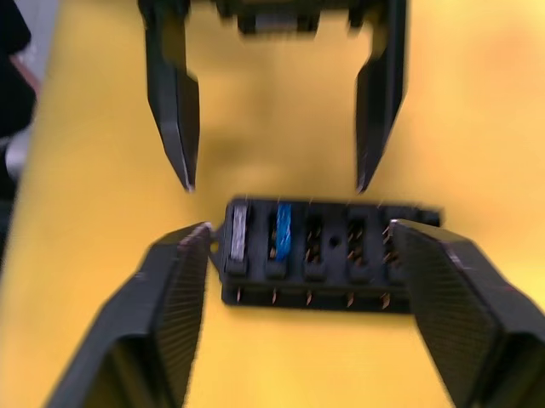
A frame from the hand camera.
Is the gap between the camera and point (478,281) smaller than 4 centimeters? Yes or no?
No.
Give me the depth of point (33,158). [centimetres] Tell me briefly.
17.3 centimeters or so.
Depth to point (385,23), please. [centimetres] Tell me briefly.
About 11.9 centimeters.
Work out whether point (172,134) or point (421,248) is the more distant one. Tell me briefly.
Point (172,134) lies farther out.
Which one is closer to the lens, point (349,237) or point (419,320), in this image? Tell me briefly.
It's point (419,320).
